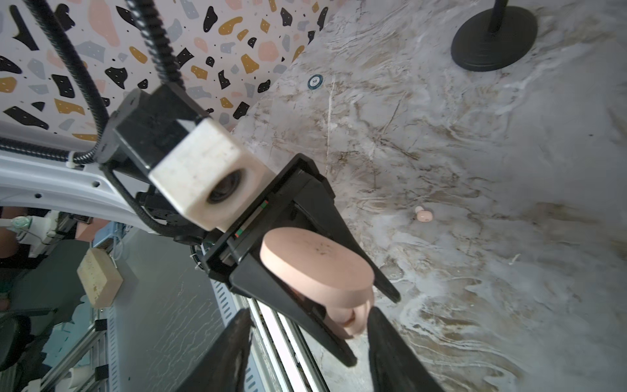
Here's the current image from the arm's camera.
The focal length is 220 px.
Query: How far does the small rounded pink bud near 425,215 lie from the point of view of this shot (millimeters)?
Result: Approximately 331 mm
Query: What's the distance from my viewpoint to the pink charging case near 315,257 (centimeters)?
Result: Approximately 10.7 cm
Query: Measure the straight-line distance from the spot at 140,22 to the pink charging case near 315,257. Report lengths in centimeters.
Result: Approximately 12.1 cm
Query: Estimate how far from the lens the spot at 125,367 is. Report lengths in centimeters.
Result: Approximately 52.7 cm
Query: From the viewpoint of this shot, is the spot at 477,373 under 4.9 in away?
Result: No
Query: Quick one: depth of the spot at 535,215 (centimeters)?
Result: Approximately 28.5 cm
